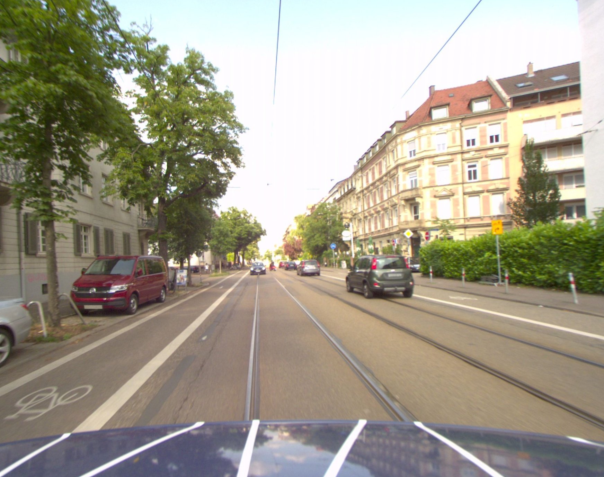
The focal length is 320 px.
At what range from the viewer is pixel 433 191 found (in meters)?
36.7

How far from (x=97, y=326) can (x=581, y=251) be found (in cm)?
1551

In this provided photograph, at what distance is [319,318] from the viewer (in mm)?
8796

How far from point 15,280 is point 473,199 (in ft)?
126

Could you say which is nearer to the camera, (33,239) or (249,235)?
(33,239)

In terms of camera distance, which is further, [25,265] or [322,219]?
[322,219]

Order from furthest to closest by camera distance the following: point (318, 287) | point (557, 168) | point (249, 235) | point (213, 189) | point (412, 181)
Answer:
point (249, 235)
point (412, 181)
point (557, 168)
point (318, 287)
point (213, 189)

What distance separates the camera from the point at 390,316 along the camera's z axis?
888cm

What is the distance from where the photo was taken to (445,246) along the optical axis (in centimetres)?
2073

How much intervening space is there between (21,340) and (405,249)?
123ft

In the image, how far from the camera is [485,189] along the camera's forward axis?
35751 mm

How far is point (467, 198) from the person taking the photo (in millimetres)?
36081

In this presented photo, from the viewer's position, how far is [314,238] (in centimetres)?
5591

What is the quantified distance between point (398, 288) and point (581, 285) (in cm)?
652

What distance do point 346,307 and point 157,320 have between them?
20.0 ft

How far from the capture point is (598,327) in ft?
26.2

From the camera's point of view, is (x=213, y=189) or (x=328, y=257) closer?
(x=213, y=189)

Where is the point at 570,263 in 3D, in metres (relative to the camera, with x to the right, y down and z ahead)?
(9.06, 0.95, 12.36)

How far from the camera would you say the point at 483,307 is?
10.6 metres

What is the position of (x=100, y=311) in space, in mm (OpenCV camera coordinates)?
(-5968, 2129, 8404)

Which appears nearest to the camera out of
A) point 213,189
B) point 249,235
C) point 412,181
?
point 213,189

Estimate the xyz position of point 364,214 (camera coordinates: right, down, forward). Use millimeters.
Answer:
(9345, -3626, 52458)

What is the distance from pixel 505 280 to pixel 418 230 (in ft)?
71.1
